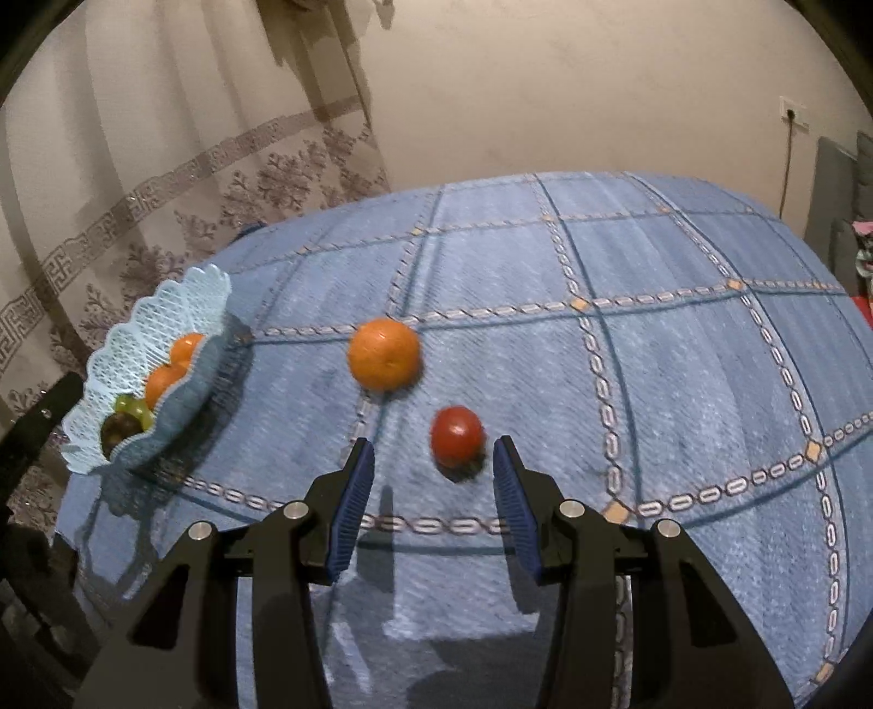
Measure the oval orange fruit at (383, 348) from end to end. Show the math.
True size ≈ 3.8 cm
Endpoints: (383, 318), (383, 390)
Apparent size = 390 - 318 = 72 px
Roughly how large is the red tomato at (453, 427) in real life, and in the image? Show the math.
True size ≈ 2.5 cm
Endpoints: (447, 407), (465, 463)
Apparent size = √((465 - 447)² + (463 - 407)²) = 59 px
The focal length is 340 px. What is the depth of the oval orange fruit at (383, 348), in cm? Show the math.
Distance = focal length × true size / apparent size = 340 × 3.8 / 72 = 17.9 cm
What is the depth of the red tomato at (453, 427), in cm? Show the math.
Distance = focal length × true size / apparent size = 340 × 2.5 / 59 = 14.4 cm
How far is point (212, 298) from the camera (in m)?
0.254
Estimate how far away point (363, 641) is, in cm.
9.7
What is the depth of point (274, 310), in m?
0.265
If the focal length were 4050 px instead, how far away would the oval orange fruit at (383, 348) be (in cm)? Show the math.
Distance = focal length × true size / apparent size = 4050 × 3.8 / 72 = 213.8 cm
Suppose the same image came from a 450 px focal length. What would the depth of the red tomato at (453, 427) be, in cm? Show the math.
Distance = focal length × true size / apparent size = 450 × 2.5 / 59 = 19.1 cm
